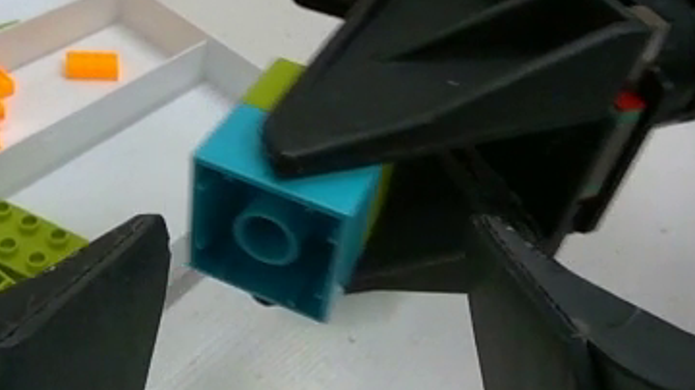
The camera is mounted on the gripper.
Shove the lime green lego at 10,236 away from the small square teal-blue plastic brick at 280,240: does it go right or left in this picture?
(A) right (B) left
(B)
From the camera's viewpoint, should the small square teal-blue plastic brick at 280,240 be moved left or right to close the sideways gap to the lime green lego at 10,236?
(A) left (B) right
(A)
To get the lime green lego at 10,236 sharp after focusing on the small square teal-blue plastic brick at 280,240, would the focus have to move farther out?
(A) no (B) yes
(B)
